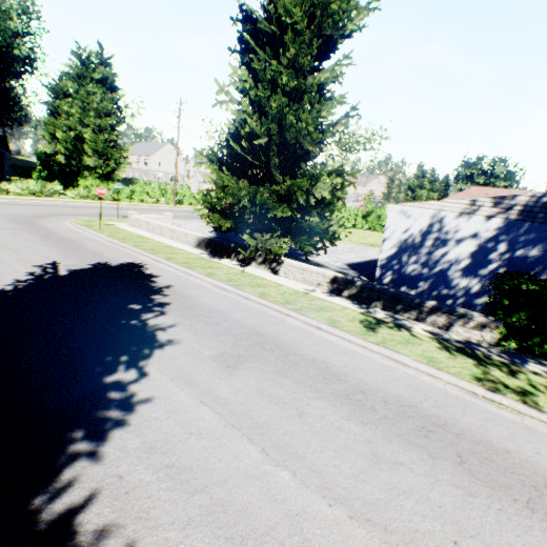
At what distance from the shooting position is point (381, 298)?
36.2ft

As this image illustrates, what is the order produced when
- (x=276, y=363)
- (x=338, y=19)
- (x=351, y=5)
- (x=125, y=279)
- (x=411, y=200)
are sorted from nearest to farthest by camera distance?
(x=276, y=363)
(x=125, y=279)
(x=338, y=19)
(x=351, y=5)
(x=411, y=200)

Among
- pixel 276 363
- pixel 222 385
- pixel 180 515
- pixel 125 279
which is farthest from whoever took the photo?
pixel 125 279

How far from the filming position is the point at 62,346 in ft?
21.8

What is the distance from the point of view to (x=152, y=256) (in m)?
14.4

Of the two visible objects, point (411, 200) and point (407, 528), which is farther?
point (411, 200)

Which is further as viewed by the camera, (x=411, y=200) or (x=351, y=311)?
(x=411, y=200)

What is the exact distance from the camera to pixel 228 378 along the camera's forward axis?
247 inches

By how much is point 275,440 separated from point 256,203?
9.75m

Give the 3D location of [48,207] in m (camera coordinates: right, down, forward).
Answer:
(-16.94, -4.99, 25.53)

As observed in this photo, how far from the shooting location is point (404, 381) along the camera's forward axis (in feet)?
22.9

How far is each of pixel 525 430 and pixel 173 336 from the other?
699cm

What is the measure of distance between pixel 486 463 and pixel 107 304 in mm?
8687

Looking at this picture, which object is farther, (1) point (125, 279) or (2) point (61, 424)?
(1) point (125, 279)

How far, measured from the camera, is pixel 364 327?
9322mm

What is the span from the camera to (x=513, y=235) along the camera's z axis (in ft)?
37.4

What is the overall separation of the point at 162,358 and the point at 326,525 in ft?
13.7

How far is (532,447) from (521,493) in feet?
4.30

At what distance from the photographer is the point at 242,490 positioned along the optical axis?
159 inches

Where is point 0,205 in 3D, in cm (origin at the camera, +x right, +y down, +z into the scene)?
(-1891, -473, 2348)

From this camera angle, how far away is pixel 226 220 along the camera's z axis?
44.5 ft

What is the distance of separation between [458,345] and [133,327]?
823 centimetres

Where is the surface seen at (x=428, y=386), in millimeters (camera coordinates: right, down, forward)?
(3174, 2303, 6896)
